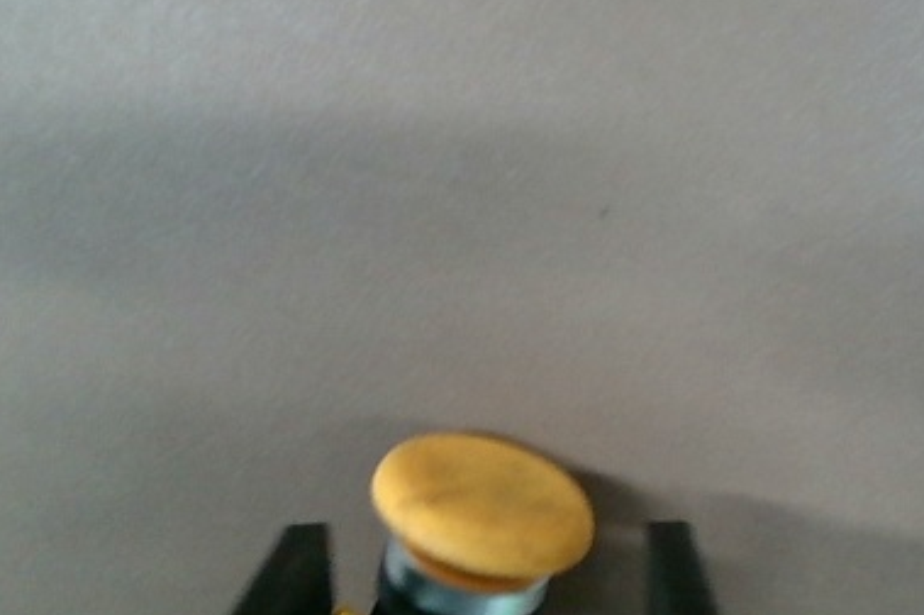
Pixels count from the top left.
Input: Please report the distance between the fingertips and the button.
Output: The button is located 1.6 centimetres from the end effector's fingertips.
